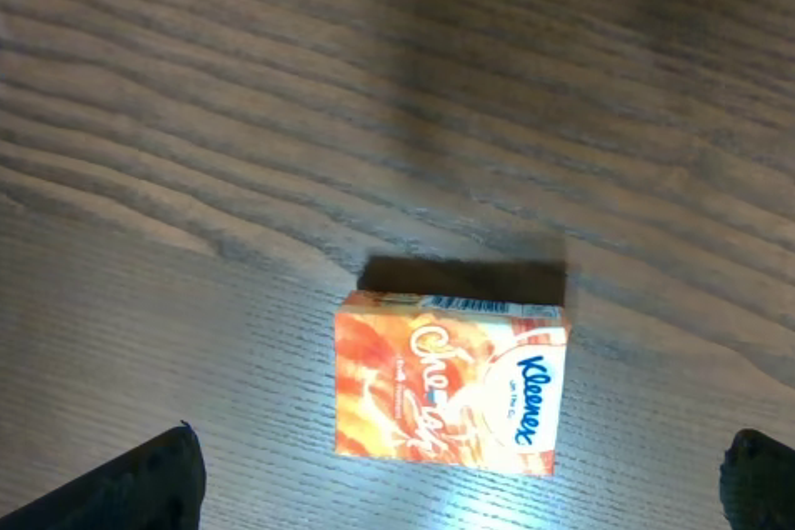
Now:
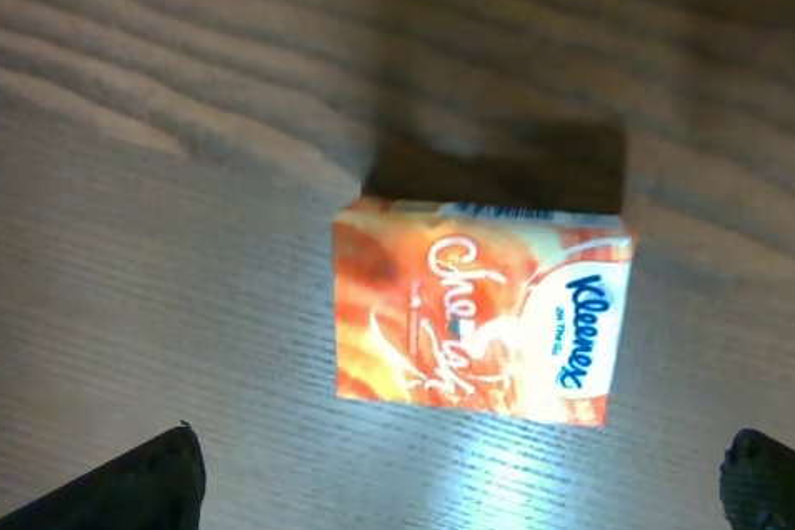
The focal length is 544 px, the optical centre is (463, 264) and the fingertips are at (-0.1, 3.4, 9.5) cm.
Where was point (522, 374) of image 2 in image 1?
[485, 433]
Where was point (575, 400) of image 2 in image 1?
[527, 455]
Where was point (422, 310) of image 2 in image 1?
[406, 383]
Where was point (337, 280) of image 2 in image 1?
[338, 358]
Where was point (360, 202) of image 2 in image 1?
[357, 295]
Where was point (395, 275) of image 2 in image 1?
[385, 355]
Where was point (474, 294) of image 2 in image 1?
[446, 370]
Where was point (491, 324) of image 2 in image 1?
[460, 393]
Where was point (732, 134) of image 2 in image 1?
[647, 242]
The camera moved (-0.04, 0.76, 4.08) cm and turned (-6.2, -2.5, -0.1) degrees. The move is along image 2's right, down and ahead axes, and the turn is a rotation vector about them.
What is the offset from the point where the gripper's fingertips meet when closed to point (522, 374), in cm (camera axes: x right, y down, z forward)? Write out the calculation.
Match in image 1: (485, 433)
Lens distortion: small
With the camera's turn undone = (485, 433) rotated by (6.2, 2.5, 0.1) degrees = (508, 371)
Shift in x = 508 - 522 = -14 px
Pixels from centre = 508 - 463 = 45 px
Depth = (focal length × move right - pixels from centre × move ahead) / shift = (544 × (-0.04) - 45 × 4.08) / (-14) = (-21.76 - 183.6) / (-14) = -205.36 / (-14) = 14.7 cm
Right of the camera = (x - centre x) × depth / focal length = (522 - 463) × 14.7 / 544 = 1.6 cm
Down from the camera = (y - centre y) × depth / focal length = (374 - 264) × 14.7 / 544 = 3.0 cm
From the fingertips = (right, down, depth) - fingertips = (1.6, 3.0, 14.7) - (-0.1, 3.4, 9.5) = (1.7, -0.4, 5.2) cm
If I closed now, would that point be between the fingertips? no
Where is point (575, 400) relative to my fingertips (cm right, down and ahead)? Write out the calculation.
Match in image 1: (527, 455)
Lens distortion: small
With the camera's turn undone = (527, 455) rotated by (6.2, 2.5, 0.1) degrees = (549, 392)
Shift in x = 549 - 575 = -26 px
Pixels from centre = 549 - 463 = 86 px
Depth = (focal length × move right - pixels from centre × move ahead) / shift = (544 × (-0.04) - 86 × 4.08) / (-26) = (-21.76 - 350.88) / (-26) = -372.64 / (-26) = 14.3 cm
Right of the camera = (x - centre x) × depth / focal length = (575 - 463) × 14.3 / 544 = 2.9 cm
Down from the camera = (y - centre y) × depth / focal length = (400 - 264) × 14.3 / 544 = 3.6 cm
From the fingertips = (right, down, depth) - fingertips = (2.9, 3.6, 14.3) - (-0.1, 3.4, 9.5) = (3.0, 0.2, 4.8) cm
If I closed now, would that point be between the fingertips? no
